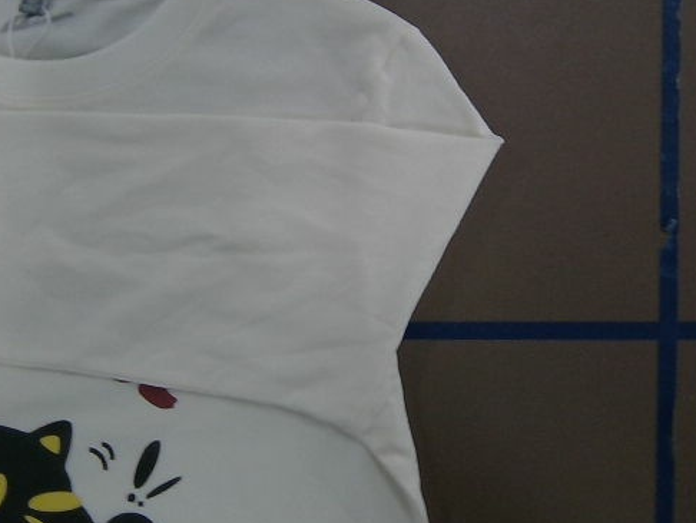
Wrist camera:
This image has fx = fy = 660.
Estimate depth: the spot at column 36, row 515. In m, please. Approximately 0.36 metres.
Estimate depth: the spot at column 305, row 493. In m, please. Approximately 0.36 metres.
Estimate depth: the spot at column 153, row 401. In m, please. Approximately 0.36 metres.
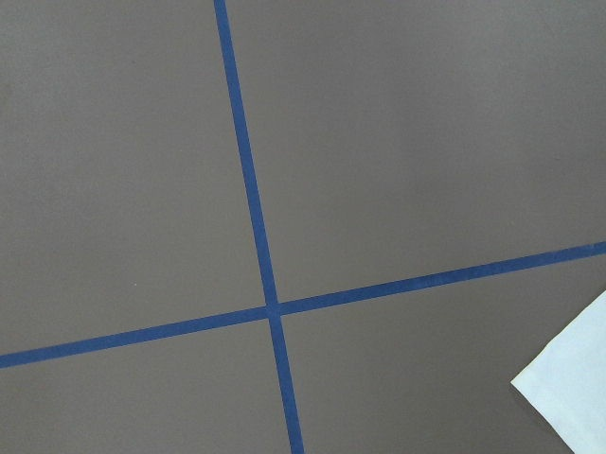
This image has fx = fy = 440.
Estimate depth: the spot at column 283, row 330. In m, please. Approximately 0.35 metres.
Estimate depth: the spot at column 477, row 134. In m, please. Approximately 0.37 metres.
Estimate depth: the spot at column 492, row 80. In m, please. Approximately 0.38 metres.
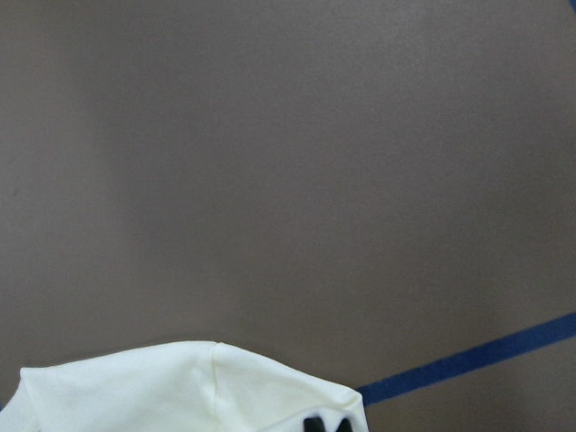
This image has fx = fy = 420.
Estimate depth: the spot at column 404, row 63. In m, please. Approximately 0.21 metres.
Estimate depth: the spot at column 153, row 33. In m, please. Approximately 0.25 metres.
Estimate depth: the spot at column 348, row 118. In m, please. Approximately 0.22 metres.
